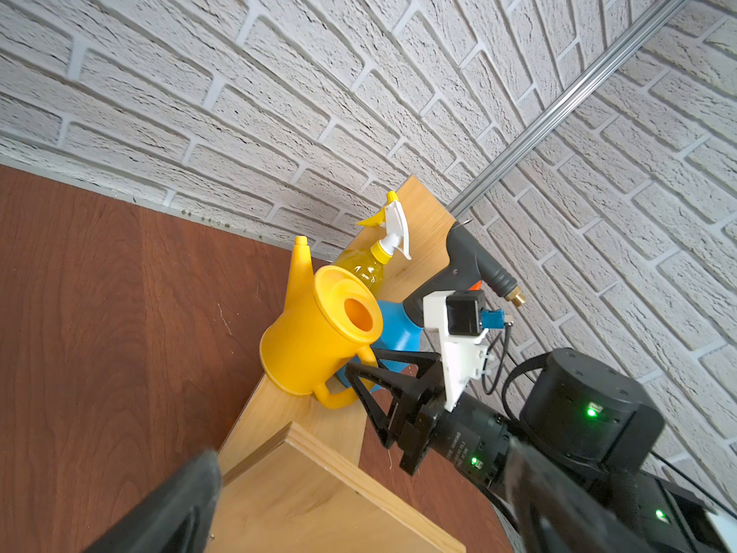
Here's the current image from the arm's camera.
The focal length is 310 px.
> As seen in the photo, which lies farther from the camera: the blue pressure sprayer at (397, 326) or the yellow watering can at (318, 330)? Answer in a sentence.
As for the blue pressure sprayer at (397, 326) and the yellow watering can at (318, 330), the farther away is the blue pressure sprayer.
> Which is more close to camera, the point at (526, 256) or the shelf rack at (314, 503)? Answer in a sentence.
Between the point at (526, 256) and the shelf rack at (314, 503), the one that comes first in depth is the shelf rack at (314, 503).
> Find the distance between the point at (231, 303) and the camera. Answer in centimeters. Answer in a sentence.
The range from the camera to the point at (231, 303) is 47.7 centimetres.
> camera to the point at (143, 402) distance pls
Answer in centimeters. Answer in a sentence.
The distance between the lens and the point at (143, 402) is 32.0 centimetres.
